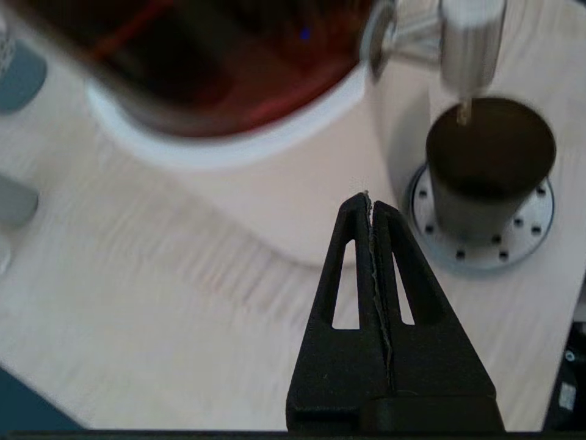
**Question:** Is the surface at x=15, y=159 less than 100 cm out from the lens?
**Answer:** Yep

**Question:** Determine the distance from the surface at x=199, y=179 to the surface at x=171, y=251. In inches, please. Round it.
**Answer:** 11 in

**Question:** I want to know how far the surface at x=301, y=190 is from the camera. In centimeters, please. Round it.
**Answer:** 24 cm

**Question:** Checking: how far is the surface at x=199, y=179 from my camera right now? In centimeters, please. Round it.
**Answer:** 23 cm

